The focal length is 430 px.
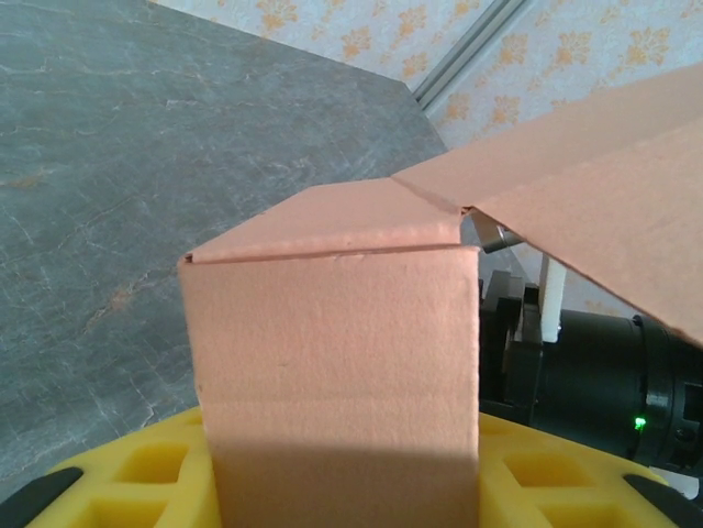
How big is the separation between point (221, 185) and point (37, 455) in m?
0.239

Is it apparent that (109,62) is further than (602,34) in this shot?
No

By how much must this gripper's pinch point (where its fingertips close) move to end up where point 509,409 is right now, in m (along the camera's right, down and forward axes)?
(0.056, 0.016, 0.059)

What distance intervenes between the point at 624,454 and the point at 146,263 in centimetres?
29.0

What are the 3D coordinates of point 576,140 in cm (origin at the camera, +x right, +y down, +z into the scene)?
(3.6, -1.9, 6.7)

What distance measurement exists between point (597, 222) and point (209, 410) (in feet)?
0.193

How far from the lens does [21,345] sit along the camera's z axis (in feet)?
0.760

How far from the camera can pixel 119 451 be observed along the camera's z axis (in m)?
0.067

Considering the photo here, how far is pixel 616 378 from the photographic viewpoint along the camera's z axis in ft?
0.517

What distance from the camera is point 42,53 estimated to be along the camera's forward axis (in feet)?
1.119

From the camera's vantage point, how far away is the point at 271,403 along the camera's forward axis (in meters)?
0.061

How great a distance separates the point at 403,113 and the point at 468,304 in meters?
0.691

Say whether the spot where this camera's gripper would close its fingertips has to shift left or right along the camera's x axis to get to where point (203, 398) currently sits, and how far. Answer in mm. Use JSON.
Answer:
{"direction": "left", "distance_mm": 21}

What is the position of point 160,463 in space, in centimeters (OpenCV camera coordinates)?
(-2.9, 3.1, 6.7)

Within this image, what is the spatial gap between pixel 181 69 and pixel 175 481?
453 mm

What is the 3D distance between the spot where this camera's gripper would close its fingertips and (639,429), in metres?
0.125

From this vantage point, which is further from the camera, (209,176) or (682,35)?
(682,35)

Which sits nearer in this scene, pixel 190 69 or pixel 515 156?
pixel 515 156

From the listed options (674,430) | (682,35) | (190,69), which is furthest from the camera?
(682,35)

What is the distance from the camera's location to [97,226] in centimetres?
29.3

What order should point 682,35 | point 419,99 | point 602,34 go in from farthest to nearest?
1. point 419,99
2. point 602,34
3. point 682,35

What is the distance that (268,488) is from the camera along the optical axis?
0.065 m

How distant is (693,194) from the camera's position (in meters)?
0.055

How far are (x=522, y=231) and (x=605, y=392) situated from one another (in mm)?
133

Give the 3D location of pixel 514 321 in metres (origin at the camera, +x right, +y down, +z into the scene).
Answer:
(0.067, 0.022, 0.171)

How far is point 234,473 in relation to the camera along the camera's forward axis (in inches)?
2.54

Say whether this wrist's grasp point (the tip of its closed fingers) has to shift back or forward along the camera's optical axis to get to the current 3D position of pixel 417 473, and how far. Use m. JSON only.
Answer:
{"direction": "back", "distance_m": 0.032}
